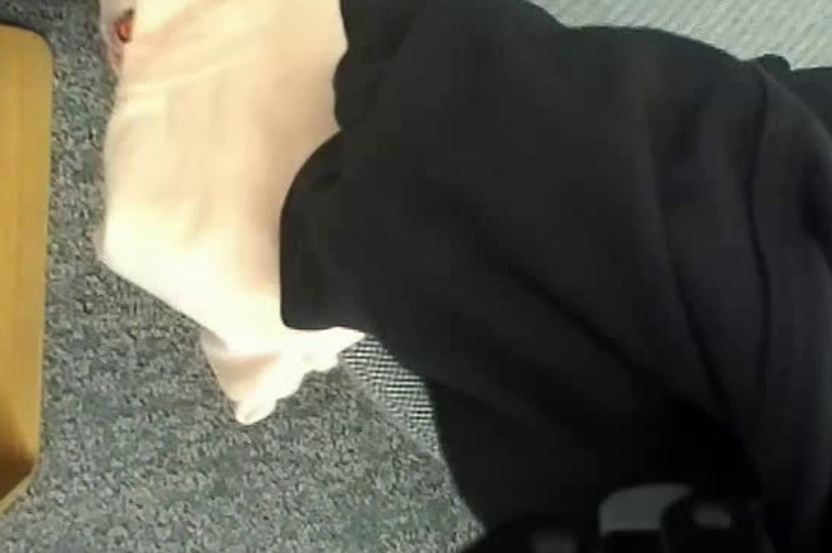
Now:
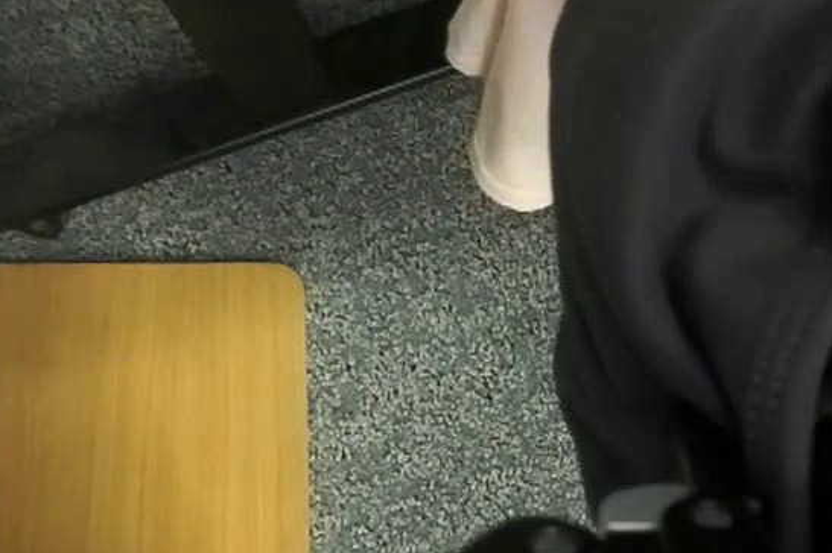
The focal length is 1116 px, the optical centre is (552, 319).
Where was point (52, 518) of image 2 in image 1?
out of view
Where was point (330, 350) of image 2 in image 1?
[75, 117]
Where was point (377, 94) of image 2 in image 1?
out of view
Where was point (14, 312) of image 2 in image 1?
out of view
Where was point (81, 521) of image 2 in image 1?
out of view
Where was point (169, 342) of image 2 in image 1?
out of view
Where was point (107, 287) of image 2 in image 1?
out of view
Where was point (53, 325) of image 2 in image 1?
out of view
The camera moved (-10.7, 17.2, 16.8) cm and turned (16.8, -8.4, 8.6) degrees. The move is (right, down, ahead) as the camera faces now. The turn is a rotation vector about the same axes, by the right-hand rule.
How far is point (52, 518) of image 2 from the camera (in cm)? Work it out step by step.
Same point in image 1: out of view, so can't triangulate
Depth by eye ≈ 97.9 cm
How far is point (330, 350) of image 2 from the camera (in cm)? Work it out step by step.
Same point in image 1: (75, 117)
Lens distortion: small
Corrected for the turn = (75, 117) rotated by (-16.8, 8.4, -8.6) degrees = (260, 506)
Shift in y = 506 − 350 = 156 px
Pixels from centre = 506 − 319 = 187 px
Depth = (focal length × move down − pixels from centre × move ahead) / shift = (1116 × 17.2 − 187 × 16.8) / 156 = (19195.2 − 3141.6) / 156 = 16053.6 / 156 = 102.9 cm
